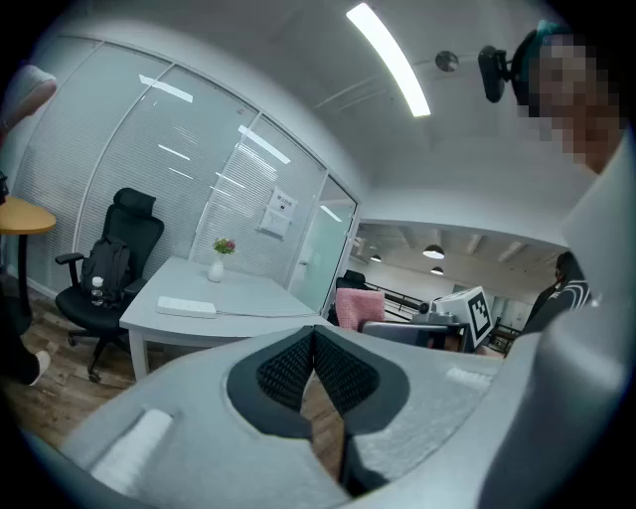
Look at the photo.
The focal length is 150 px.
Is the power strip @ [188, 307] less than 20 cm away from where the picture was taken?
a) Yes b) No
b)
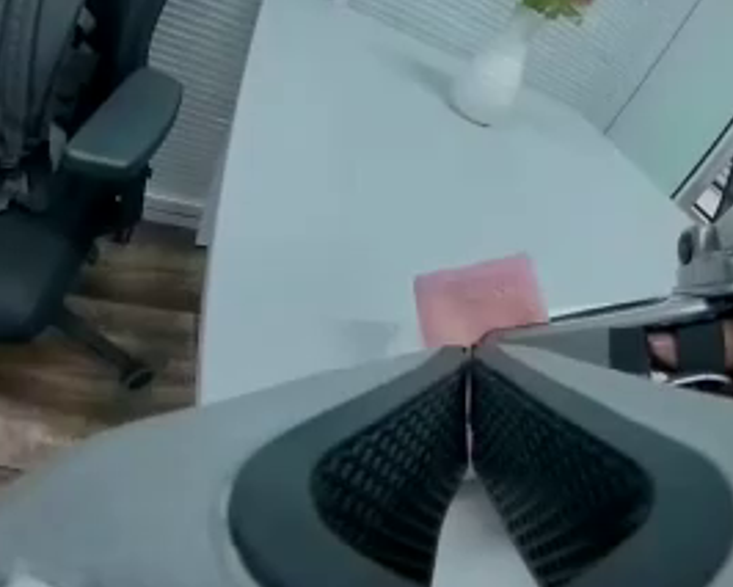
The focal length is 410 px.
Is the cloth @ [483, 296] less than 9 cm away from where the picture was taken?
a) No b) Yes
a)
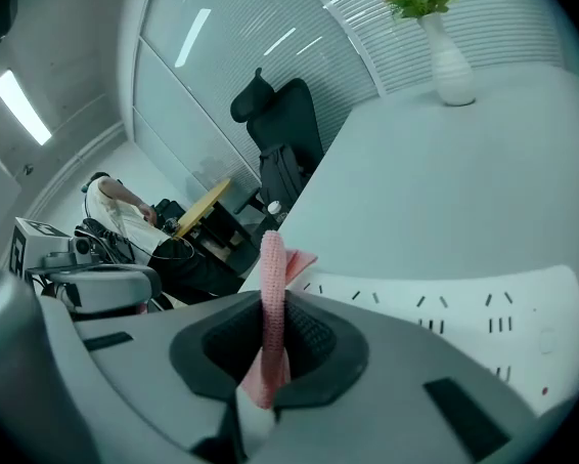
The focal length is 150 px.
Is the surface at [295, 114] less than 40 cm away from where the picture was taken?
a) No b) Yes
a)
